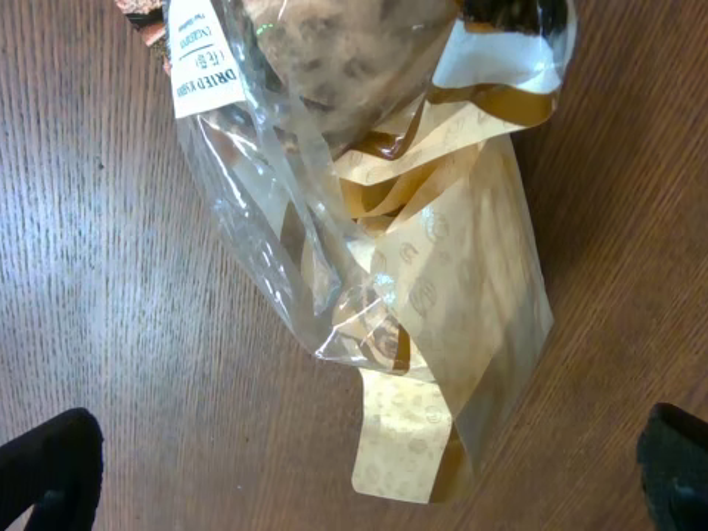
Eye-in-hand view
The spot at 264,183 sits 5 inches from the camera.
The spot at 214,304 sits 7 inches from the camera.
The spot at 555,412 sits 8 inches from the camera.
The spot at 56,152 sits 7 inches from the camera.
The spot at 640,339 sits 7 inches from the camera.
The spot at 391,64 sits 4 inches from the camera.
